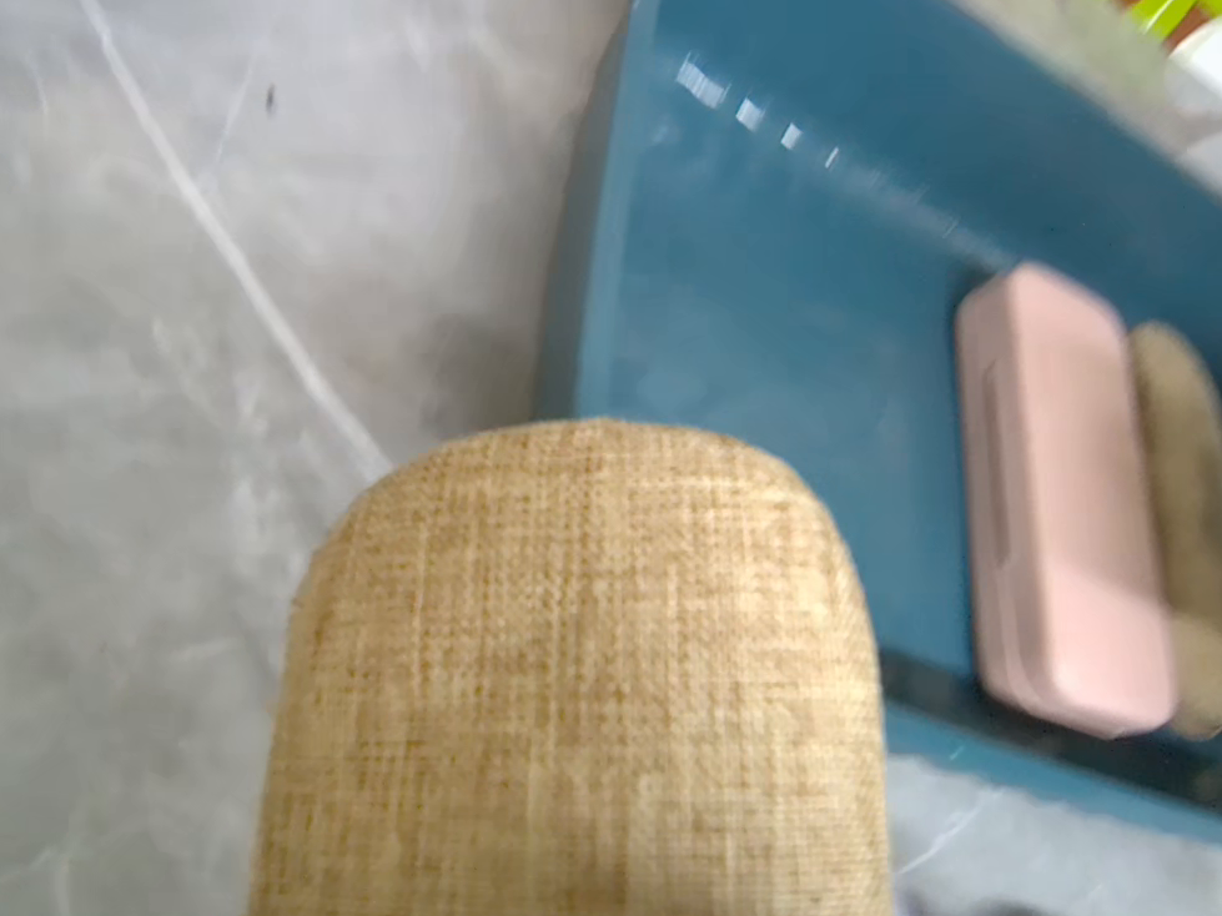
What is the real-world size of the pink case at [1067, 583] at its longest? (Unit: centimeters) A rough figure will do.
17 centimetres
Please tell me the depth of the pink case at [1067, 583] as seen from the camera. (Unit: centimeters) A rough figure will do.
29 centimetres
